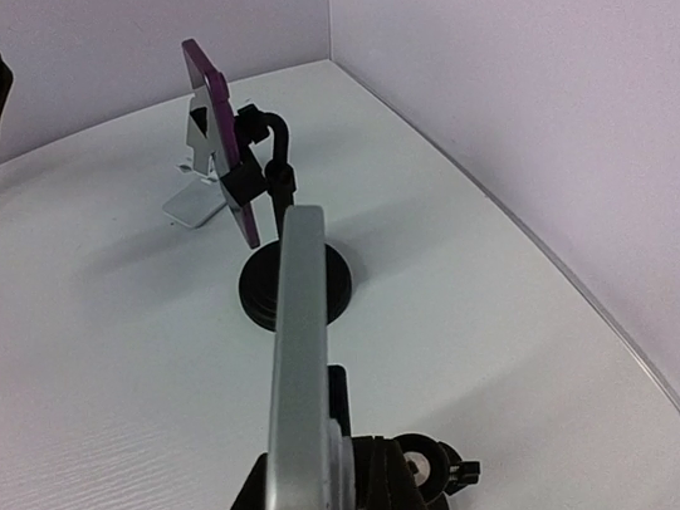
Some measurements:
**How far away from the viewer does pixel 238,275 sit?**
about 446 mm

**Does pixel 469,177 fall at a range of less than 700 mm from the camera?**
yes

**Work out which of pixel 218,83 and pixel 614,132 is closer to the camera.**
pixel 218,83

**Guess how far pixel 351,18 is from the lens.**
about 695 mm

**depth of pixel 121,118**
about 679 mm

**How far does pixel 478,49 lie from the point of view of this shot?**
about 467 mm

